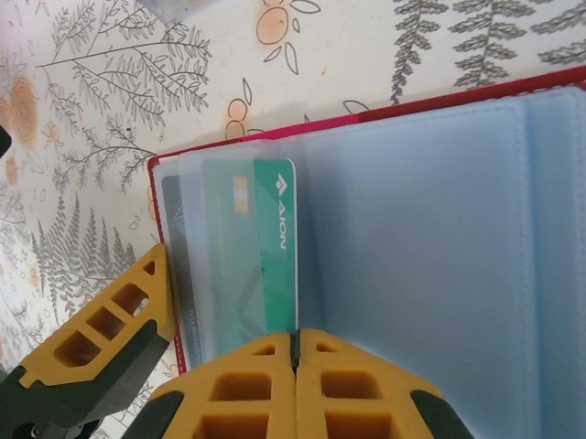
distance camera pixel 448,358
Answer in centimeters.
~9.0 centimeters
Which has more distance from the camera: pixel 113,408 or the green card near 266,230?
Pixel 113,408
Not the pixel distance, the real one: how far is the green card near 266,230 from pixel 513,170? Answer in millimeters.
~61 millimeters
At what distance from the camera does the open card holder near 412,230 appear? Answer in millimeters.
~90 millimeters
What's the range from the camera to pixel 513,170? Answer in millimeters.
~76 millimeters
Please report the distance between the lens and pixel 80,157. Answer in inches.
~7.9 inches
